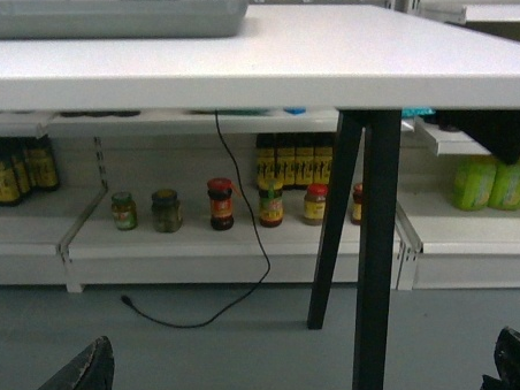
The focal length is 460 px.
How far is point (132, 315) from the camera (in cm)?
124.4
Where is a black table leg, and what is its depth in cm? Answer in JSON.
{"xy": [383, 122], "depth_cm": 52.3}
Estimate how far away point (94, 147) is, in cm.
152.3
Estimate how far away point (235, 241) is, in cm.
125.8
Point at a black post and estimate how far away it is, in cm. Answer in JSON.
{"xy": [339, 171], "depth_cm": 85.0}
